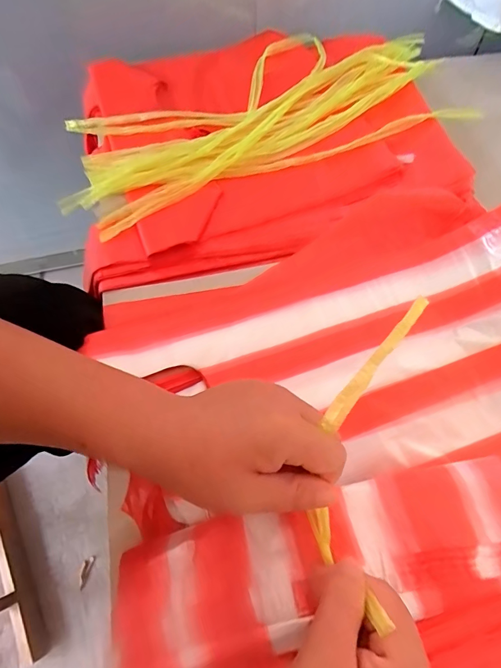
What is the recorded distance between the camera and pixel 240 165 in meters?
0.49

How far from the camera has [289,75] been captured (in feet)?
1.96

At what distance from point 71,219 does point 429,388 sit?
2.860 ft

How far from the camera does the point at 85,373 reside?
0.801 ft

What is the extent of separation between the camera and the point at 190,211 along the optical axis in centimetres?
45.2

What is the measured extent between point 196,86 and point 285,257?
0.34m

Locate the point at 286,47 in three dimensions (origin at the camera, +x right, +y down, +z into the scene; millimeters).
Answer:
(57, -449, 595)

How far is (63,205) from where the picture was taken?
1.482ft

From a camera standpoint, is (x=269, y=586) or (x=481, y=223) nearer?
(x=269, y=586)

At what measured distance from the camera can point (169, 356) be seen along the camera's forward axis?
350 millimetres

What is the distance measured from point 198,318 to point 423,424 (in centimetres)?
22.8

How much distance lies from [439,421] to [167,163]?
41.3 cm

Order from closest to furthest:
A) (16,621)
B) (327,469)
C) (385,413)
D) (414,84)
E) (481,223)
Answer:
(327,469), (385,413), (481,223), (414,84), (16,621)

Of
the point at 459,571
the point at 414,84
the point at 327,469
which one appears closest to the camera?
the point at 327,469

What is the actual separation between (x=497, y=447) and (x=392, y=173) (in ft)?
1.13

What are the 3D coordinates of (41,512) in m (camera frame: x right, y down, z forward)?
(-0.400, 0.342, 0.726)

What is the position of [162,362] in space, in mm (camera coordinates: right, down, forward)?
(-81, 26, 346)

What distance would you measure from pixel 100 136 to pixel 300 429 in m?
0.49

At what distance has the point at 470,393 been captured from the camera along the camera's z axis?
0.34m

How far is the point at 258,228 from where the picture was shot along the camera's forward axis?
455 mm

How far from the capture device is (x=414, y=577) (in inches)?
10.00

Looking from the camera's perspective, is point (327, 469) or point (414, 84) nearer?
point (327, 469)

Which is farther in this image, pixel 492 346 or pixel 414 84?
pixel 414 84
